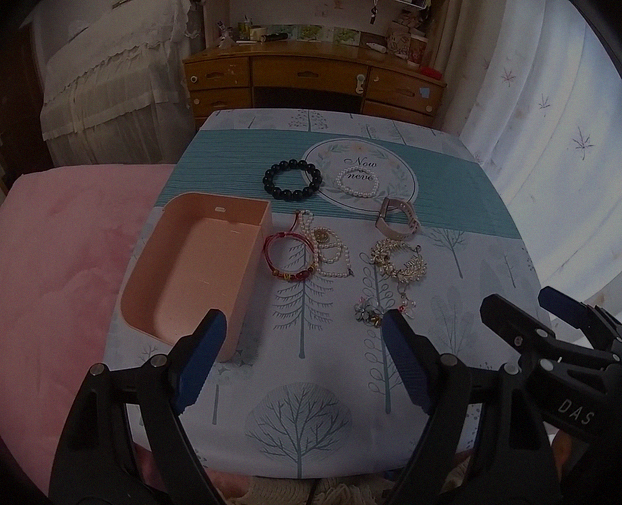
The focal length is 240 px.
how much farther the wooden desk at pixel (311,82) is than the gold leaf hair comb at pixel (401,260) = 58 cm
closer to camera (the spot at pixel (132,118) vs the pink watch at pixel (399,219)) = The pink watch at pixel (399,219)
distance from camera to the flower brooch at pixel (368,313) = 25 cm
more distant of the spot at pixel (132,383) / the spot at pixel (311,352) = The spot at pixel (311,352)
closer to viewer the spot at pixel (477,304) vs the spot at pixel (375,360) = The spot at pixel (375,360)
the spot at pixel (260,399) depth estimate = 19 cm
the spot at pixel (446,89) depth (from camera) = 78 cm
